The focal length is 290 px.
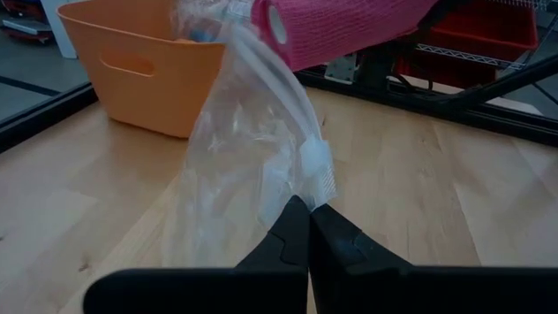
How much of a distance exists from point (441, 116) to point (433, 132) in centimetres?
6.2

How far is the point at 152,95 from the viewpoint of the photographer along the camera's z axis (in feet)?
0.983

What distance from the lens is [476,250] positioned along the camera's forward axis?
0.885 feet

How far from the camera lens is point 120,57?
0.279m

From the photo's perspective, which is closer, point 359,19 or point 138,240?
point 359,19

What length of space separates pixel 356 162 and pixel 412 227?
0.342ft

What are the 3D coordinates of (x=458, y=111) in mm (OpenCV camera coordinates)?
(306, -77, 483)

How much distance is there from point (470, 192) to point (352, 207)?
0.162m

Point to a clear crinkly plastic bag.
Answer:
(252, 157)

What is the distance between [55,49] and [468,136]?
9.741 ft

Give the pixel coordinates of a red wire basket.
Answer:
[490,34]

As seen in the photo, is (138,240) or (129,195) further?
(129,195)

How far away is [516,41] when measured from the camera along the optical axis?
156.9 cm

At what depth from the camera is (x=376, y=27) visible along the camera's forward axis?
0.140 metres

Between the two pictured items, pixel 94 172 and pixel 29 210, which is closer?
pixel 29 210

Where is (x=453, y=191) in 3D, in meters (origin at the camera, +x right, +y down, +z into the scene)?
(0.208, 0.041, 0.338)

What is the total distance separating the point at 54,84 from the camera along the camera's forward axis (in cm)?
189.3

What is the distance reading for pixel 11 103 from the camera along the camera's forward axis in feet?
5.444

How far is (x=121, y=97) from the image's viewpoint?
315 millimetres
